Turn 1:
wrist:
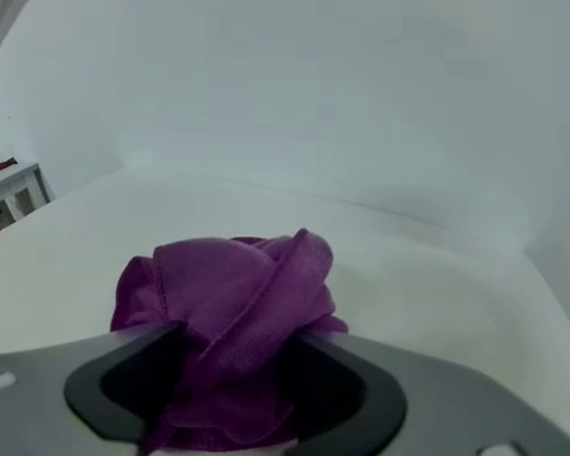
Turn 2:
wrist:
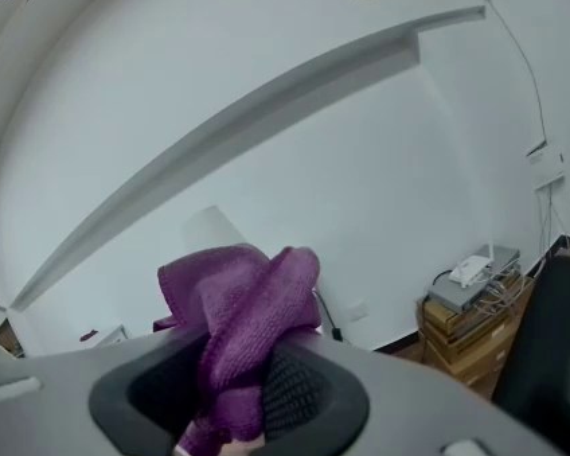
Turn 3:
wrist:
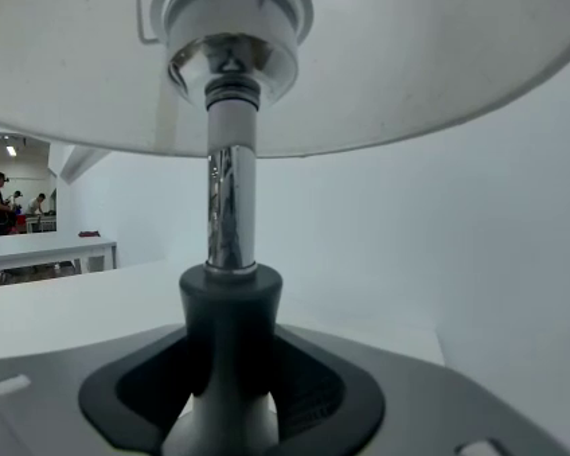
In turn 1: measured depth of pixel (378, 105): 0.201 metres
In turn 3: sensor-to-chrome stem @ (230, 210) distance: 0.076 metres
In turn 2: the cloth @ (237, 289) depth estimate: 0.100 metres
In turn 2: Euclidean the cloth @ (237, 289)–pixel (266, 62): 0.888 metres
